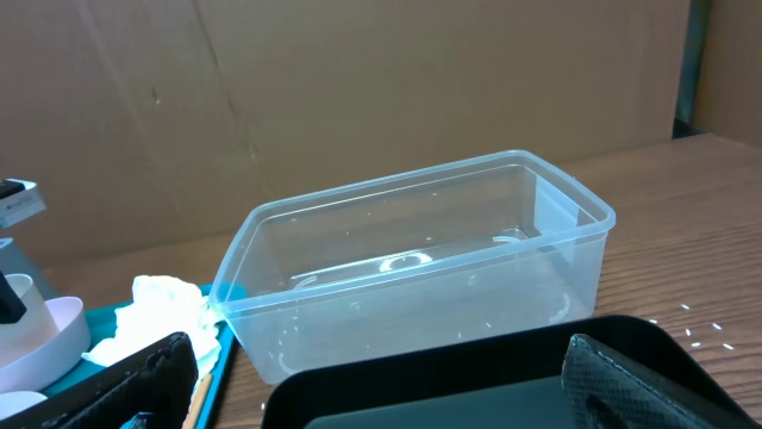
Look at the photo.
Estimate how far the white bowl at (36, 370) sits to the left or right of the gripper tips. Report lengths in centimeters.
32.1 cm to the left.
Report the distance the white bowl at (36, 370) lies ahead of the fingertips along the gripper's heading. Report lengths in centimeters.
~19.1 cm.
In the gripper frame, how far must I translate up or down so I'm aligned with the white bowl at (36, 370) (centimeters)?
21.1 cm down.
